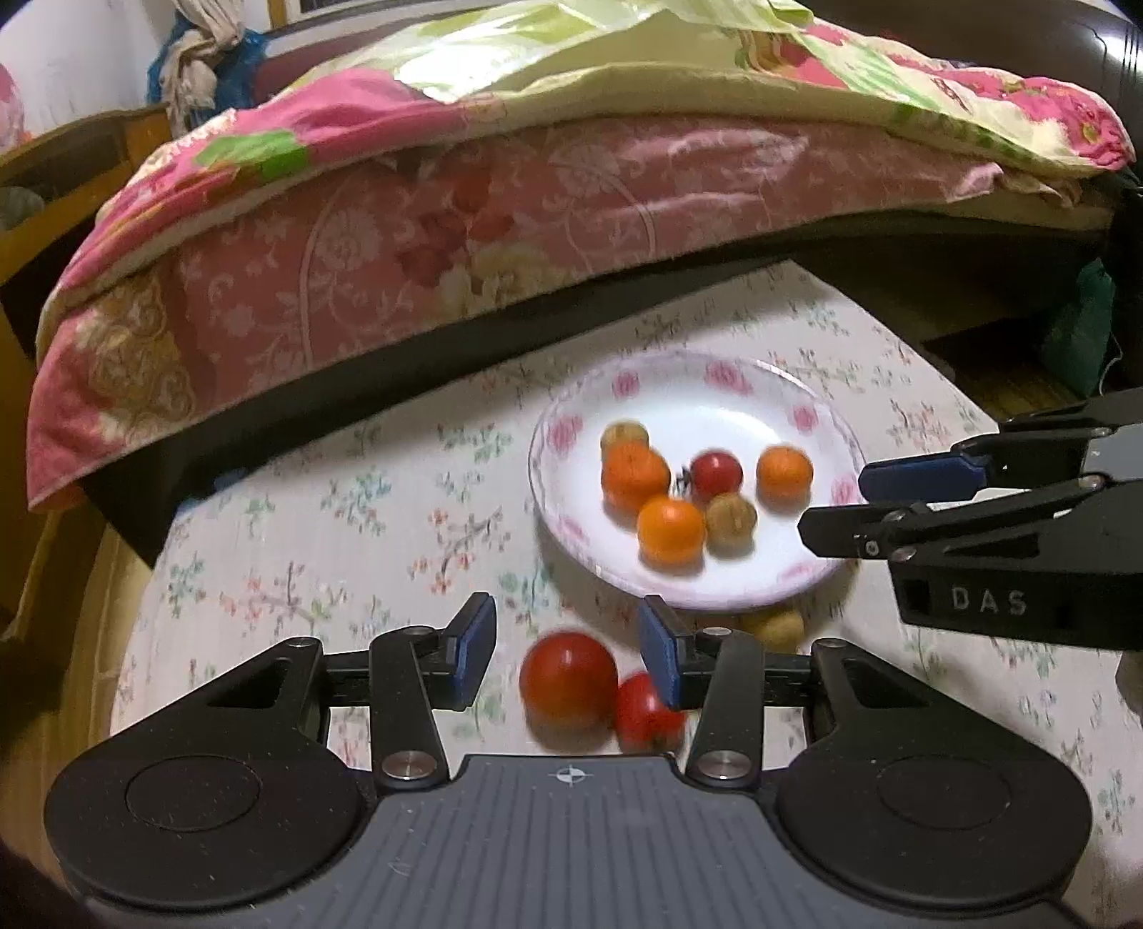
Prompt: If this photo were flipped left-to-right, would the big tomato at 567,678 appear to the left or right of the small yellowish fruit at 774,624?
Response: right

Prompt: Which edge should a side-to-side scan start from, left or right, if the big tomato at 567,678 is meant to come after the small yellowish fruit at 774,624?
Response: right

